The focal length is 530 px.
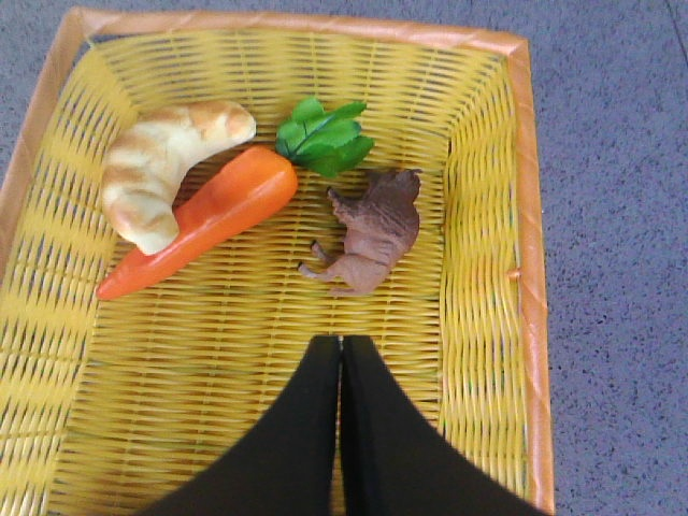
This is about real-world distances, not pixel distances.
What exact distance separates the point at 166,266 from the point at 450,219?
0.595 feet

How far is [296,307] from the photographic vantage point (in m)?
0.335

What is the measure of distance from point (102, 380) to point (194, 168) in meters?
0.144

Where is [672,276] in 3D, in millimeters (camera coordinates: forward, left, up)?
(351, -218, -20)

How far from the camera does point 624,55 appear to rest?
1.310 ft

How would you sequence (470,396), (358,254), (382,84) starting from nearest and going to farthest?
(470,396) → (358,254) → (382,84)

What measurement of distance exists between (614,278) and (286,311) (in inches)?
8.47

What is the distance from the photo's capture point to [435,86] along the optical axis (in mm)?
348

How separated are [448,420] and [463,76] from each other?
21.3 cm

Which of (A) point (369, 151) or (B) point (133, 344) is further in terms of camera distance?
(A) point (369, 151)

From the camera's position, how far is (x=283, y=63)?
1.125 ft

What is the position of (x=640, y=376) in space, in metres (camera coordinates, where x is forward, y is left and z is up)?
(0.332, -0.186, -0.081)

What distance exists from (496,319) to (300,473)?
246 mm

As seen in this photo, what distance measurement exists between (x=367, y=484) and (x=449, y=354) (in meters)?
0.265

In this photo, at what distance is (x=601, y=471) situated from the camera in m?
0.316

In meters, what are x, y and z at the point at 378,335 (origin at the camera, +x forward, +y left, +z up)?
(0.330, -0.024, -0.056)

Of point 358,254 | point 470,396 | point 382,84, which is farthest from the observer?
point 382,84

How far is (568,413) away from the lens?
1.066ft

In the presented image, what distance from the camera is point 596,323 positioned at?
0.341m

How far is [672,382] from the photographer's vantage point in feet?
1.085

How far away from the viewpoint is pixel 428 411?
0.317m

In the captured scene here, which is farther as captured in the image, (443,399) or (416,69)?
(416,69)
